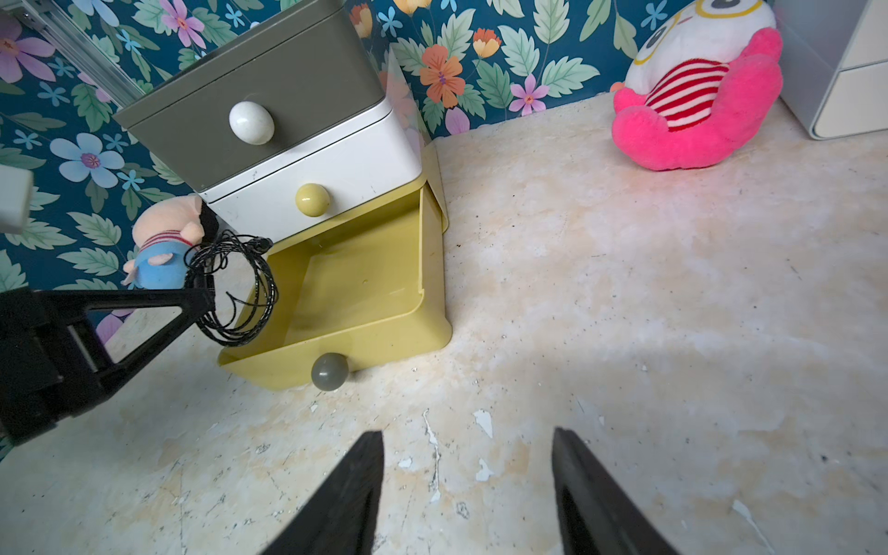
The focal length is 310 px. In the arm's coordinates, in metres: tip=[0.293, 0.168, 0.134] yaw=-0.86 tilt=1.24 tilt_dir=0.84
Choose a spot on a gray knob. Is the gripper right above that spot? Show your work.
Gray knob: at (331, 365)
Going straight down, the gripper lands at: (538, 512)
Gap right in the image ≈ -0.144 m
Gap up in the image ≈ 0.093 m
Image right, in the arm's axes = (cos(yaw), sin(yaw)) = (cos(-0.86), sin(-0.86)) = (0.652, -0.758)
Image up, in the arm's axes = (-sin(yaw), cos(yaw)) = (0.758, 0.652)
Move = gap right × image right + gap up × image up = -0.144 × (0.652, -0.758) + 0.093 × (0.758, 0.652) = (-0.023, 0.170) m
Goal = tip + move = (0.293, 0.168) + (-0.023, 0.170) = (0.270, 0.338) m
Distance to move = √((-0.023)² + 0.170²) = 0.172 m
Lined up (within 0.02 m)? 0.172 ≥ 0.02, so no
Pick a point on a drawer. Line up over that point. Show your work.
Drawer: at (368, 163)
Going straight down, the gripper lands at: (538, 512)
Gap right in the image ≈ -0.093 m
Gap up in the image ≈ 0.233 m
Image right, in the arm's axes = (cos(yaw), sin(yaw)) = (cos(-0.86), sin(-0.86)) = (0.652, -0.758)
Image up, in the arm's axes = (-sin(yaw), cos(yaw)) = (0.758, 0.652)
Move = gap right × image right + gap up × image up = -0.093 × (0.652, -0.758) + 0.233 × (0.758, 0.652) = (0.116, 0.222) m
Goal = tip + move = (0.293, 0.168) + (0.116, 0.222) = (0.409, 0.390) m
Distance to move = √(0.116² + 0.222²) = 0.250 m
Lined up to begin with (within 0.02 m)? 0.250 ≥ 0.02, so no
